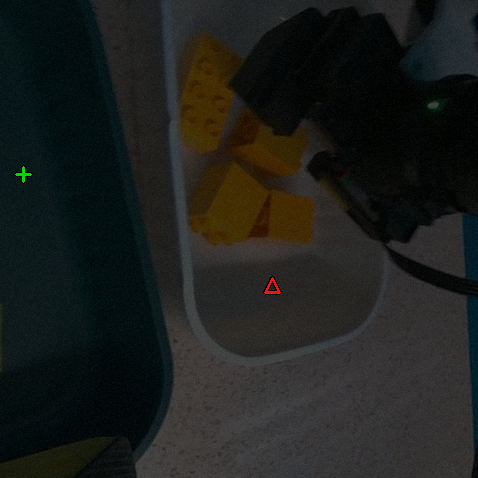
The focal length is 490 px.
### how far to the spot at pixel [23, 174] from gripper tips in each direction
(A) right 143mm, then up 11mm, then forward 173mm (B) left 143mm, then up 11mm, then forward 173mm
B

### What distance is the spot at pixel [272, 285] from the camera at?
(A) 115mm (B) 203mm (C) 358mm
C

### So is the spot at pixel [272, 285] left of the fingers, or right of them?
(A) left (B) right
A

